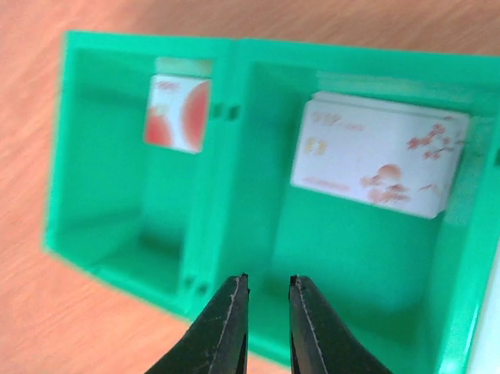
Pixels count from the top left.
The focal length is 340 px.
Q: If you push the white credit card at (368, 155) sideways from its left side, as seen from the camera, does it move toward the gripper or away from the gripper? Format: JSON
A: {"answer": "away from the gripper"}
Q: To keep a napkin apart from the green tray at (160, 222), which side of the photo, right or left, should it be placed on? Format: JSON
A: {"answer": "right"}
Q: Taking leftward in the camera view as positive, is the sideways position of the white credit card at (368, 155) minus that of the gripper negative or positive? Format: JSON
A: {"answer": "negative"}
